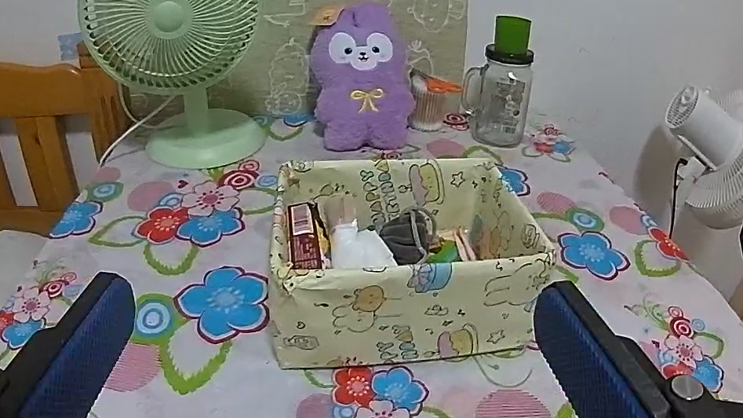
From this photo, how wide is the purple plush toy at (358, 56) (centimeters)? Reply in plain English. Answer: The width of the purple plush toy at (358, 56) is 12.6 cm.
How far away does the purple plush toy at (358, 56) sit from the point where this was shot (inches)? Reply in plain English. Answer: Relative to the camera, the purple plush toy at (358, 56) sits at a depth of 26.3 in.
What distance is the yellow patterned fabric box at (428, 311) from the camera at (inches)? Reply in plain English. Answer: The distance between the lens and the yellow patterned fabric box at (428, 311) is 12.1 in.
